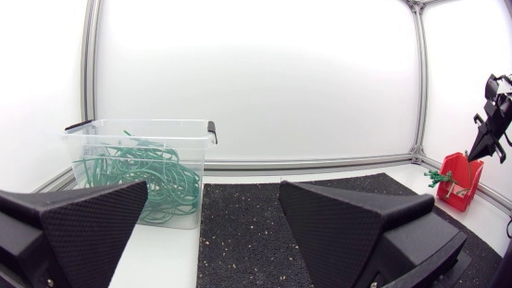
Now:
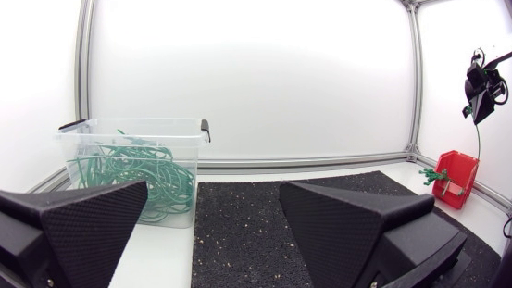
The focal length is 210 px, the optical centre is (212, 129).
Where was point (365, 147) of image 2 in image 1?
[370, 149]
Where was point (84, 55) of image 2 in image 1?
[90, 56]
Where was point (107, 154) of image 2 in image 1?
[113, 155]
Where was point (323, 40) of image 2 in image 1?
[329, 41]
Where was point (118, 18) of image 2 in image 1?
[124, 20]
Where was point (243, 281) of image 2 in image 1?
[248, 282]
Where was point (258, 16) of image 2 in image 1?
[264, 17]
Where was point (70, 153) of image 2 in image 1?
[76, 154]
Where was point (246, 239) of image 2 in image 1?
[252, 241]
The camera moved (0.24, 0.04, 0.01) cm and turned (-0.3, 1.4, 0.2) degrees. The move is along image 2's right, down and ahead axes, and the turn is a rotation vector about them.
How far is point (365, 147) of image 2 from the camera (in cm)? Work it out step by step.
In image 1: (370, 149)
Lens distortion: too large to triangulate
Depth by eye ≈ 66.2 cm
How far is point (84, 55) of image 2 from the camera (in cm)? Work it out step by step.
In image 1: (90, 56)
Lens distortion: too large to triangulate
Depth by eye ≈ 52.2 cm
